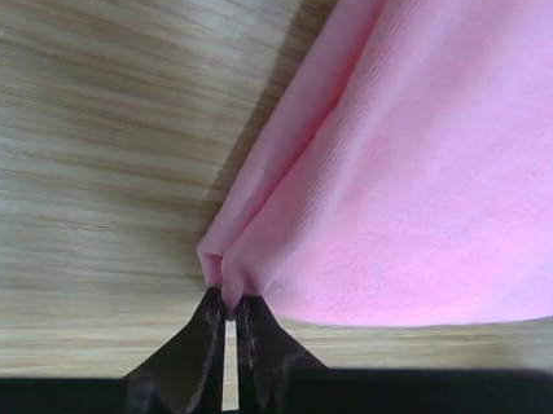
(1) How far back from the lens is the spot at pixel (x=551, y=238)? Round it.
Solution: Looks like 0.16 meters.
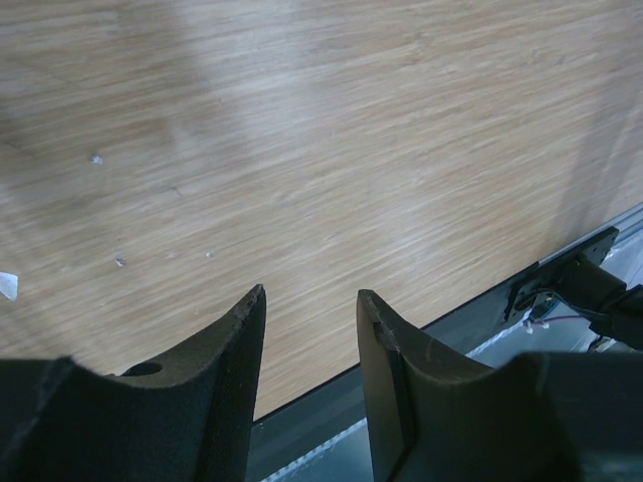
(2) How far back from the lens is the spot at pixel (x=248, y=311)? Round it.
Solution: Looks like 0.11 meters.
